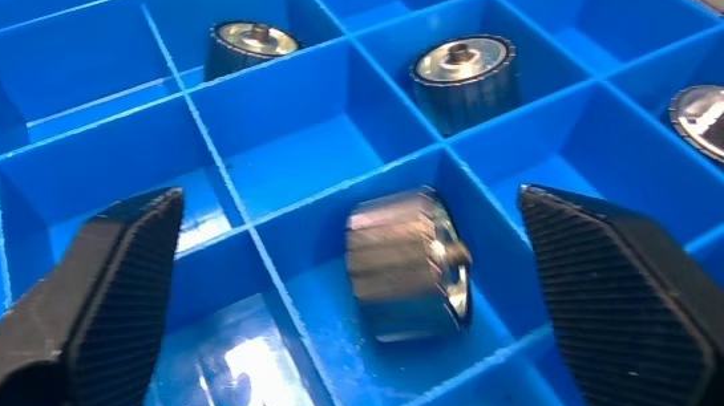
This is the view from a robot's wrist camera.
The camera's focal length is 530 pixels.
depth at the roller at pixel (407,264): 124mm
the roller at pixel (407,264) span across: 30mm
